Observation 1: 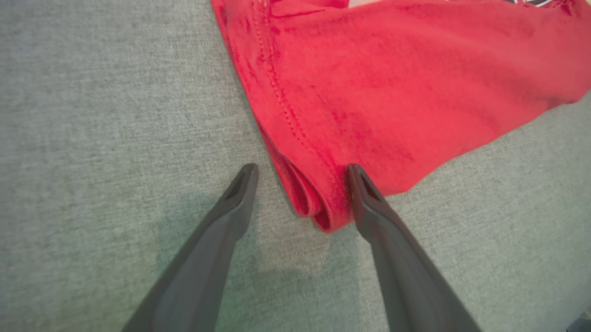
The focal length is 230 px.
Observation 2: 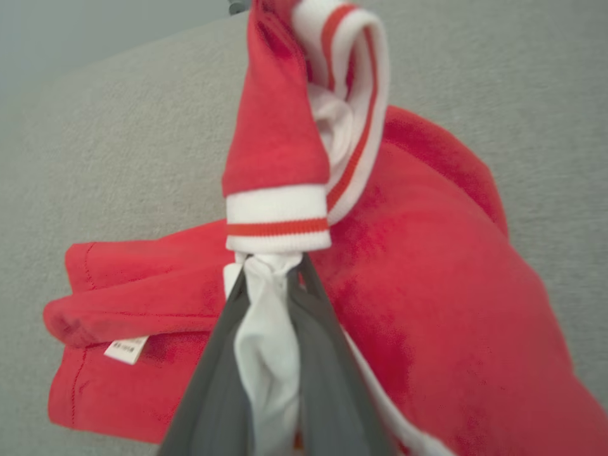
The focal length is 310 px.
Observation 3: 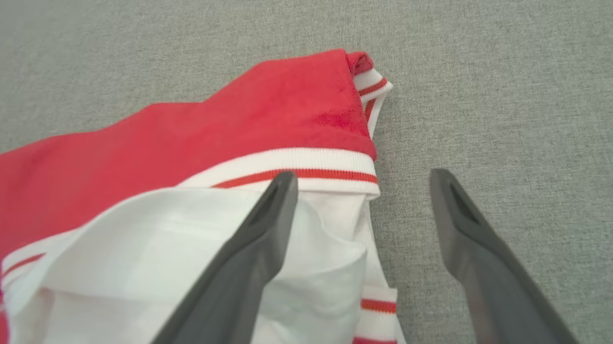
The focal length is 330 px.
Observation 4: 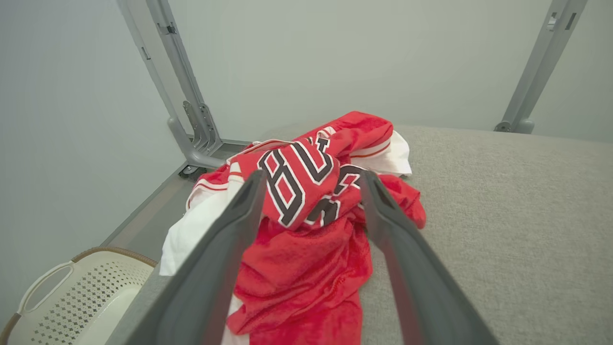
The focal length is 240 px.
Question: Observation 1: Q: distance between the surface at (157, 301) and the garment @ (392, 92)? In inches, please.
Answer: 4.8 inches

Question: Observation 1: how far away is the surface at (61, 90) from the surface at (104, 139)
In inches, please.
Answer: 0.9 inches

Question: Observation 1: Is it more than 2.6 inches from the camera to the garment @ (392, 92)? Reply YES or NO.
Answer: YES

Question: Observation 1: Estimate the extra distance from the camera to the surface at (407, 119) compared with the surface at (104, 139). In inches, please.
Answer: 1.3 inches

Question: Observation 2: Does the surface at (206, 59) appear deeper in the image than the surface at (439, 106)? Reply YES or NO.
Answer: YES

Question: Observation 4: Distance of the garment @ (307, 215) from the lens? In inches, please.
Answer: 6.6 inches

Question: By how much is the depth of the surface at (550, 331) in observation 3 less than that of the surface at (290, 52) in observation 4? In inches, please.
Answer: 19.3 inches

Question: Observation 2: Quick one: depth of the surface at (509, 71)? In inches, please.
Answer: 8.4 inches

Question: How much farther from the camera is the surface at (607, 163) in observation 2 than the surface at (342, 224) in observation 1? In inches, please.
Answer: 3.3 inches

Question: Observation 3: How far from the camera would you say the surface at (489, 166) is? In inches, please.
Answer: 5.9 inches

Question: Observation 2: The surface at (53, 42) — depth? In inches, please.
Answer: 20.4 inches

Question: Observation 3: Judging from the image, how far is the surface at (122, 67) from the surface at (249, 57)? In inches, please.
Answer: 3.7 inches

